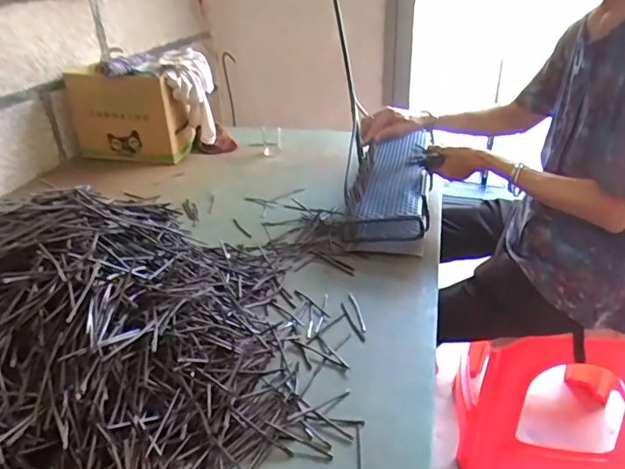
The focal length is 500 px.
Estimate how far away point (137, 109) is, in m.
1.328
